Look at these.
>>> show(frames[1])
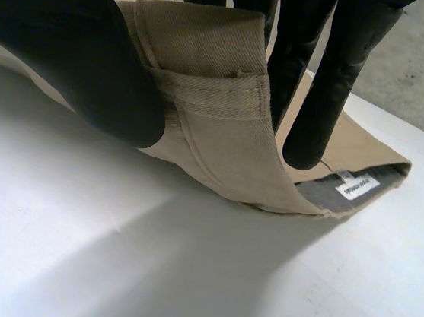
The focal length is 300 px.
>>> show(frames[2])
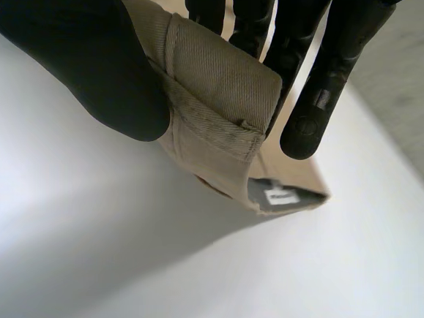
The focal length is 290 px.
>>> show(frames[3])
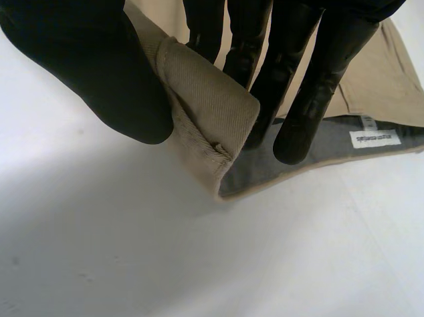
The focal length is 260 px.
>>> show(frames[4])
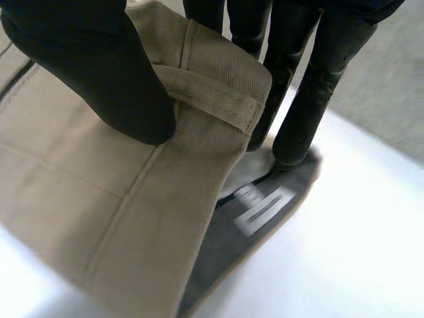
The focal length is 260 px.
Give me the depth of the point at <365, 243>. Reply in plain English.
0.254 m from the camera.
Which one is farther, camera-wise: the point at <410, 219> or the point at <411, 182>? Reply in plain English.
the point at <411, 182>
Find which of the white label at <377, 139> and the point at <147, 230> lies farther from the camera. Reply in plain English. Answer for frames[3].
It would be the white label at <377, 139>.
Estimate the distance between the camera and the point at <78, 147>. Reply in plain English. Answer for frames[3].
Somewhere near 0.152 m.
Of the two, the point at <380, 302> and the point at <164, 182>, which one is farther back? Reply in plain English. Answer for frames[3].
The more distant is the point at <380, 302>.
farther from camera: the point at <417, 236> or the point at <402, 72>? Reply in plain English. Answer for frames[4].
That would be the point at <402, 72>.
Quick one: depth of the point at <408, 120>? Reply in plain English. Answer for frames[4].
It's about 0.535 m away.
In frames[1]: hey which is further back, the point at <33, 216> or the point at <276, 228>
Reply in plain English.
My answer is the point at <276, 228>.
